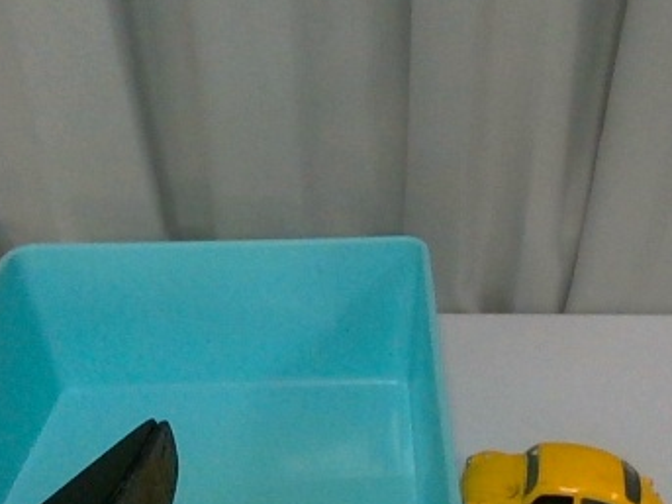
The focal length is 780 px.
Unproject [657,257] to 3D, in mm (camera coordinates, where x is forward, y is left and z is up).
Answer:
(522, -222, -4)

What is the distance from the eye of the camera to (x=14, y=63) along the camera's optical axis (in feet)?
1.602

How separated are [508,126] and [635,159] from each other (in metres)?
0.083

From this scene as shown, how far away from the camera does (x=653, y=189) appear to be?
0.487 metres

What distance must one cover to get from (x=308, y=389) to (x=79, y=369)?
0.469 ft

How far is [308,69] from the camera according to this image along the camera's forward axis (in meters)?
0.467

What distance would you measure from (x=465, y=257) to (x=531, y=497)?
8.03 inches

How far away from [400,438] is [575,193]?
0.649 feet

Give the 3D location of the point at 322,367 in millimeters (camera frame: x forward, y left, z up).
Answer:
(495, 8, -73)

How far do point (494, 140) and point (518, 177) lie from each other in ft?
0.106

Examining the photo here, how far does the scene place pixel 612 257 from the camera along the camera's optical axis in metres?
0.527

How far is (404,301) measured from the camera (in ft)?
1.536

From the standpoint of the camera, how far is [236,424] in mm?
472

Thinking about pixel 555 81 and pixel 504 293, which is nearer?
pixel 555 81

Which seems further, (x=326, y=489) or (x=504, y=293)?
(x=504, y=293)

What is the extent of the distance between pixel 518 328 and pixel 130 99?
0.979 ft

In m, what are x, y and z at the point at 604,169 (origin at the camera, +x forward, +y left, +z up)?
(0.483, -0.170, 0.052)

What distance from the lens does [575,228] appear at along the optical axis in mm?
525

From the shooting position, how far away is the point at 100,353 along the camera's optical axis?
495 mm

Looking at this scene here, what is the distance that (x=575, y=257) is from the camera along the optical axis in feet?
1.767

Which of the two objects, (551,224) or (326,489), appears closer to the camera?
(326,489)
